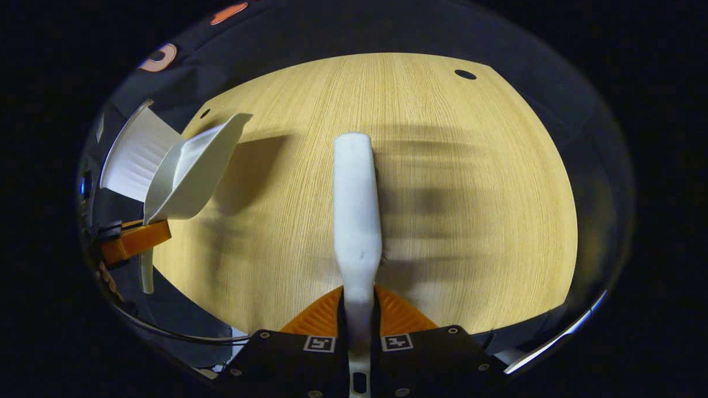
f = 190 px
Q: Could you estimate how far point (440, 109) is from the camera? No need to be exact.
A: ~9 in.
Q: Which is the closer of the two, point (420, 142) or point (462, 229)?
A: Point (462, 229).
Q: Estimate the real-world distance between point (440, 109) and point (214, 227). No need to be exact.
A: ~15 in.
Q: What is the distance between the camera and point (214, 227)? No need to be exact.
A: ~9 in.
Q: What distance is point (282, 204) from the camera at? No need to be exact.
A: ~8 in.
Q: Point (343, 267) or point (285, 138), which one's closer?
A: Point (343, 267).
